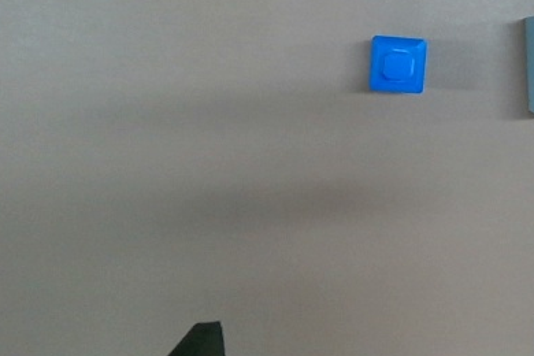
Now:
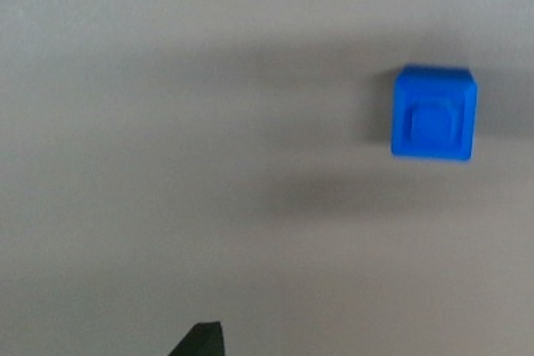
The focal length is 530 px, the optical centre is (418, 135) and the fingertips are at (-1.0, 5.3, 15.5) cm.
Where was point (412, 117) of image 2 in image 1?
[385, 60]
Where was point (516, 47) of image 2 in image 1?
[456, 24]
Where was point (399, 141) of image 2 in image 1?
[375, 80]
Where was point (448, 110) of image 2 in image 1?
[408, 56]
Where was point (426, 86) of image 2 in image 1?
[394, 42]
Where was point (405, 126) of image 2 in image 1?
[380, 67]
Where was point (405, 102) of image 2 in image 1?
[380, 51]
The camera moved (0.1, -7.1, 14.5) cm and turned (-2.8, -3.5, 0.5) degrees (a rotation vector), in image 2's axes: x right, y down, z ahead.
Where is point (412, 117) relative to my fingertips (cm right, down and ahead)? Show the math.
Same point in image 1: (385, 60)
Lens distortion: small
Corrected for the turn = (385, 60) rotated by (2.8, 3.5, -0.5) degrees = (417, 34)
Parallax in y = 34 - 117 = -83 px
Pixels from centre = 34 - 135 = -101 px
Depth = (focal length * move down - pixels from centre * move ahead) / parallax = (530 * (-7.1) - (-101) * 14.5) / (-83) = (-3763 - (-1464.5)) / (-83) = -2298.5 / (-83) = 27.7 cm
Right of the camera = (x - centre x) * depth / focal length = (412 - 418) * 27.7 / 530 = -0.3 cm
Down from the camera = (y - centre y) * depth / focal length = (117 - 135) * 27.7 / 530 = -0.9 cm
From the fingertips = (right, down, depth) - fingertips = (-0.3, -0.9, 27.7) - (-1.0, 5.3, 15.5) = (0.7, -6.2, 12.2) cm
Would closing now pinch that exact spot? no
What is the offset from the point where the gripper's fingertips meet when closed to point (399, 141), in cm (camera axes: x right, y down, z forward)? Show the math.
Same point in image 1: (375, 80)
Lens distortion: small
Corrected for the turn = (375, 80) rotated by (2.8, 3.5, -0.5) degrees = (407, 54)
Parallax in y = 54 - 141 = -87 px
Pixels from centre = 54 - 135 = -81 px
Depth = (focal length * move down - pixels from centre * move ahead) / parallax = (530 * (-7.1) - (-81) * 14.5) / (-87) = (-3763 - (-1174.5)) / (-87) = -2588.5 / (-87) = 29.8 cm
Right of the camera = (x - centre x) * depth / focal length = (399 - 418) * 29.8 / 530 = -1.1 cm
Down from the camera = (y - centre y) * depth / focal length = (141 - 135) * 29.8 / 530 = 0.3 cm
From the fingertips = (right, down, depth) - fingertips = (-1.1, 0.3, 29.8) - (-1.0, 5.3, 15.5) = (-0.1, -5.0, 14.3) cm
Would closing now pinch that exact spot? no
